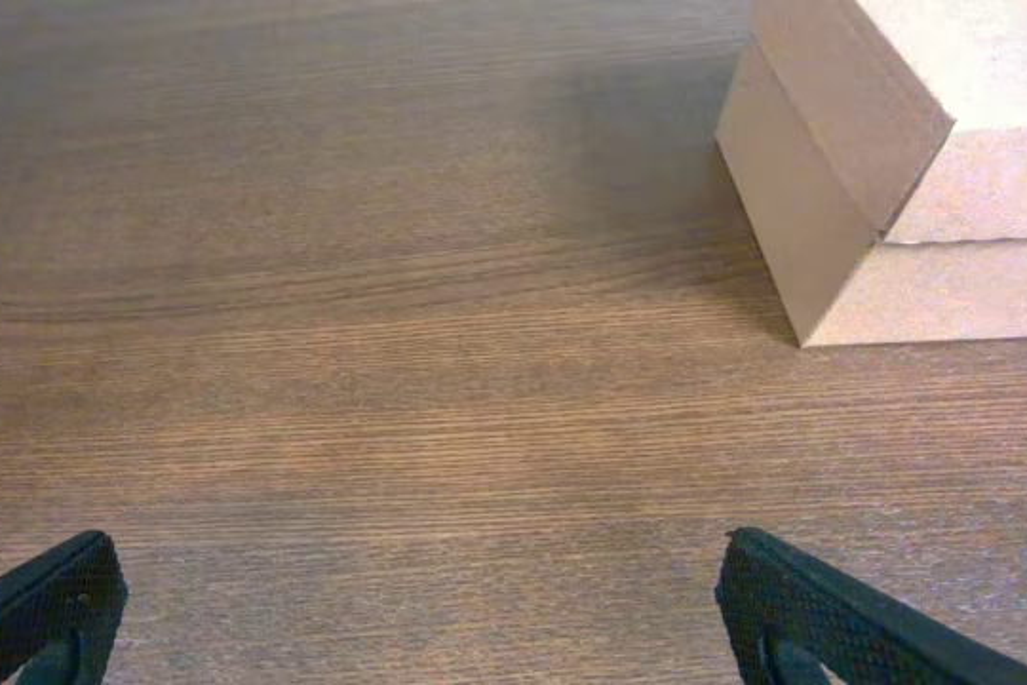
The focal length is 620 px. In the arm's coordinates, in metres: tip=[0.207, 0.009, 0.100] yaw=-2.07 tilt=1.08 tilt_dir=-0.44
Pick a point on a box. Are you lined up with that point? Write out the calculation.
Box: at (877, 134)
Spot straight below the gripper: (463, 673)
Error right in the image ≈ 0.132 m
Error up in the image ≈ 0.131 m
Image right, in the arm's axes = (cos(yaw), sin(yaw)) = (cos(-2.07), sin(-2.07)) = (-0.479, -0.878)
Image up, in the arm's axes = (-sin(yaw), cos(yaw)) = (0.878, -0.479)
Move = error right * image right + error up * image up = 0.132 * (-0.479, -0.878) + 0.131 * (0.878, -0.479) = (0.052, -0.179) m
New position = tip + move = (0.207, 0.009) + (0.052, -0.179) = (0.259, -0.170) m
Distance to move = sqrt(0.052^2 + (-0.179)^2) = 0.186 m
Lined up (within 0.02 m)? 0.186 >= 0.02, so no
